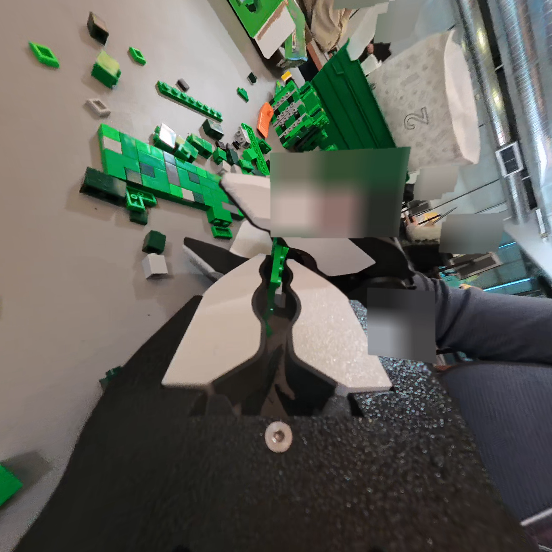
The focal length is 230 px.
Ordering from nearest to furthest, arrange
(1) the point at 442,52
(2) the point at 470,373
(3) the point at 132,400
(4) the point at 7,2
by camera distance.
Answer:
(3) the point at 132,400
(4) the point at 7,2
(2) the point at 470,373
(1) the point at 442,52

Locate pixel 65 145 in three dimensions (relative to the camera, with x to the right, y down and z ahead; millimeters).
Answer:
(-99, -61, 109)

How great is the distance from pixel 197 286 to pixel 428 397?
0.12m

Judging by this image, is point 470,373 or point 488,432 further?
point 470,373

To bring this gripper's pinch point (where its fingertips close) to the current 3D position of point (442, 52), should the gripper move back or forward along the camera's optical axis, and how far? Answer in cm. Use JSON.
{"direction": "forward", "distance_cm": 17.2}

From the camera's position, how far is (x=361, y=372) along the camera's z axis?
67 mm

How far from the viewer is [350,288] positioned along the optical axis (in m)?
0.15

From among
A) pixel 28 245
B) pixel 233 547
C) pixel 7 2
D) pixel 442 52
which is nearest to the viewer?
pixel 233 547

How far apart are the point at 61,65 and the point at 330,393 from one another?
0.20 metres

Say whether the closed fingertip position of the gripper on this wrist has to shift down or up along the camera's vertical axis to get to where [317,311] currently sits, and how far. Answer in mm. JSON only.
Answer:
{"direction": "down", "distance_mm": 23}

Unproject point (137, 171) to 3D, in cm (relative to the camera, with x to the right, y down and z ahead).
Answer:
(-7.5, -5.7, 12.6)

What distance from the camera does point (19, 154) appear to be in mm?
94

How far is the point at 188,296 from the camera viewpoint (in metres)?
0.13

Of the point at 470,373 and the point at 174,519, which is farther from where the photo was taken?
the point at 470,373

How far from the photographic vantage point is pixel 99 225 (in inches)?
4.25

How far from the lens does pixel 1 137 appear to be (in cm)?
9.1

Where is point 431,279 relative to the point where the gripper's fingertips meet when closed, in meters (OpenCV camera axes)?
(0.221, 0.014, 0.186)

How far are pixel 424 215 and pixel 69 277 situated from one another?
5134mm

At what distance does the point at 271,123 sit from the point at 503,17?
572.0 cm

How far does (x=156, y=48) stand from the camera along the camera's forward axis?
0.624 ft

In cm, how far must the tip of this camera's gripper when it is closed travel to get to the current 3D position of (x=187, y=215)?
6.6

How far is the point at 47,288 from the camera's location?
86 mm

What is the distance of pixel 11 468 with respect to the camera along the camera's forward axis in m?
0.07

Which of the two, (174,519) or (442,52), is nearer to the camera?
(174,519)

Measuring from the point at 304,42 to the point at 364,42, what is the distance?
0.684 feet

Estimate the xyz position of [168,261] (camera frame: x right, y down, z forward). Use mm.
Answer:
(-60, -8, 128)
